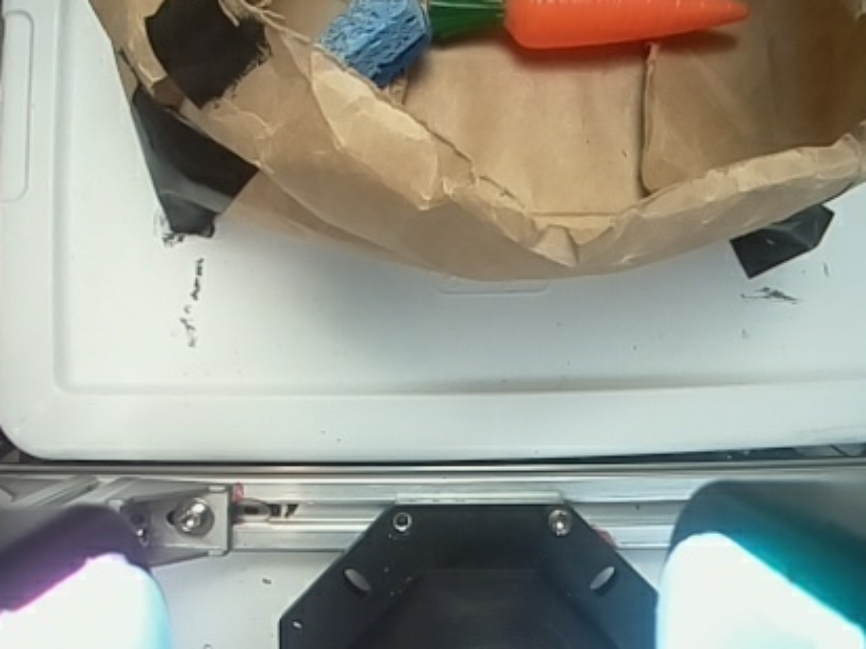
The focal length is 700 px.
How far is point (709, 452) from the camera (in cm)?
27.9
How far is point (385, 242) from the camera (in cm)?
19.0
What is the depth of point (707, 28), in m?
0.28
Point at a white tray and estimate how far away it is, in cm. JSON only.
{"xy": [246, 345], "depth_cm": 28.0}
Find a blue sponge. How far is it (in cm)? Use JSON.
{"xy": [377, 36], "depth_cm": 25.2}
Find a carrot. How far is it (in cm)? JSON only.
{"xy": [551, 11], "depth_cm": 26.3}
